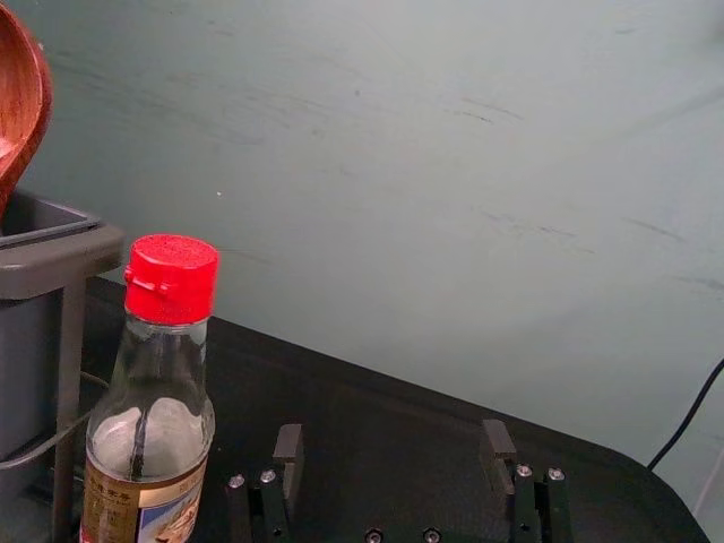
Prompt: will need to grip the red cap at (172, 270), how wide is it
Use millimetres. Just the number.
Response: 29

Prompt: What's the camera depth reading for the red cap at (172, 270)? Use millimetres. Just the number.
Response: 147

